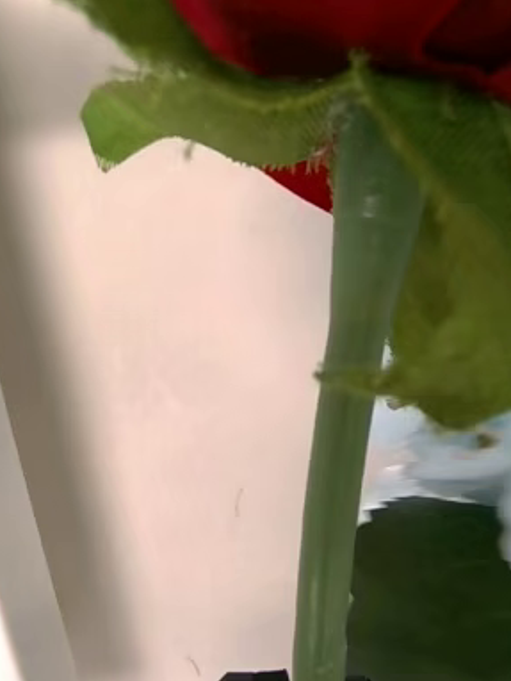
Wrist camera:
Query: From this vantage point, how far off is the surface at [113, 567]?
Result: 20.2 cm
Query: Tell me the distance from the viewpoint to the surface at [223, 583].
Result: 20.1 cm
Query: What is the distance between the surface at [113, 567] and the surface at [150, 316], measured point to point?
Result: 7.7 cm
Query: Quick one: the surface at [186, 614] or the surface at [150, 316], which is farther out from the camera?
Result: the surface at [186, 614]
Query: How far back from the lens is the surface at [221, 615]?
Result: 20.5 cm
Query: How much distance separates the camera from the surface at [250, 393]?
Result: 18.2 cm
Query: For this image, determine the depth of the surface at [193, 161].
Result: 16.6 cm
